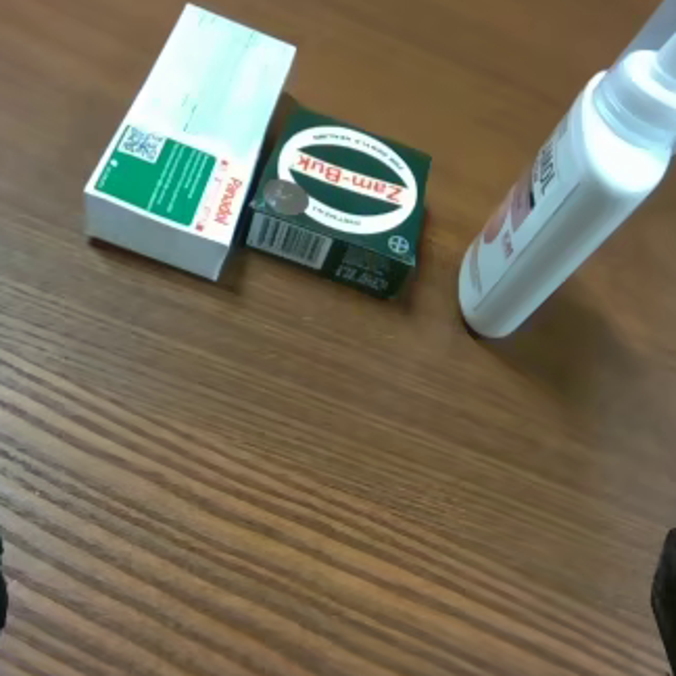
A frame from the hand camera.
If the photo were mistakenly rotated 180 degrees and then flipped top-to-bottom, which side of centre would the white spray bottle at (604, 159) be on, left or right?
left
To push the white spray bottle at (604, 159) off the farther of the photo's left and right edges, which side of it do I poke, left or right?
right
